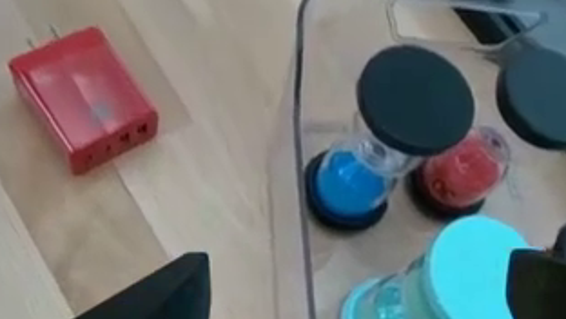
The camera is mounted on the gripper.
1. Depth estimate for point <439, 122>, please. (Unit: mm) Reply in plain English.
Approximately 220 millimetres.
2. Give the 3D distance separating point <58, 144> and point <71, 265>. (Unit: mm) Reply in plain English.
Best guess: 55 millimetres.
3. If I'm looking through this camera, how far away is point <113, 274> (mm)? Reply in plain English.
The camera is 269 millimetres from point <113, 274>.
